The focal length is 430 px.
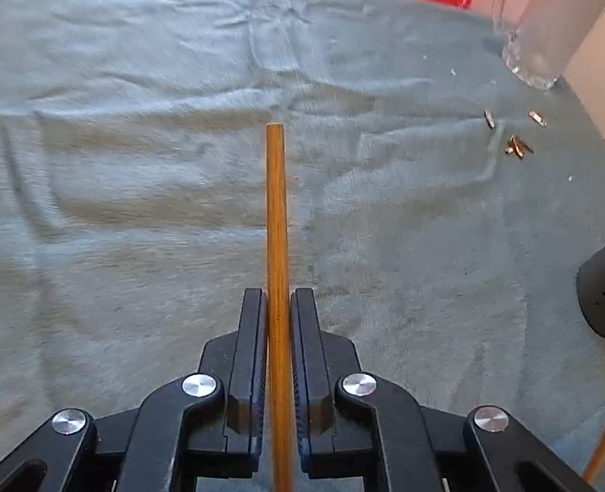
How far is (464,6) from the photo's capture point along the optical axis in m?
0.64

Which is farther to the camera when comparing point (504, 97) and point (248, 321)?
point (504, 97)

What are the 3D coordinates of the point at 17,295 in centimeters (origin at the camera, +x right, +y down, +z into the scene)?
(-16.4, 3.4, 20.5)

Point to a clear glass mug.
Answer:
(550, 21)

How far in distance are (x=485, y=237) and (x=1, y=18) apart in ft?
1.62

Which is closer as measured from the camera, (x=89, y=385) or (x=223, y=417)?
(x=223, y=417)

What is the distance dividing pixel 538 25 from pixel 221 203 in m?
0.40

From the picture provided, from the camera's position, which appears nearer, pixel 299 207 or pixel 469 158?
pixel 299 207

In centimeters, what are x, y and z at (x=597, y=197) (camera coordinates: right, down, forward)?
(30.8, -4.0, 36.1)

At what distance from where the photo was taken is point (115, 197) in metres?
0.25

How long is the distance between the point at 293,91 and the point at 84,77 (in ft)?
0.57

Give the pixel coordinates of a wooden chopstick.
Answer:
(278, 216)

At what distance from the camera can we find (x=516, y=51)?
417 millimetres

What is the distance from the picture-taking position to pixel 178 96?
11.78 inches

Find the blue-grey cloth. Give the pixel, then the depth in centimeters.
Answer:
[116, 173], 25.7 centimeters

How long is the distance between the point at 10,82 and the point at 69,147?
0.10 meters

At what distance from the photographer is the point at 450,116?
1.171 feet

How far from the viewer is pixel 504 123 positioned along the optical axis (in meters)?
0.37

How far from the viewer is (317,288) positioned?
25.4 centimetres

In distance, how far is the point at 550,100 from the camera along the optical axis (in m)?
0.42
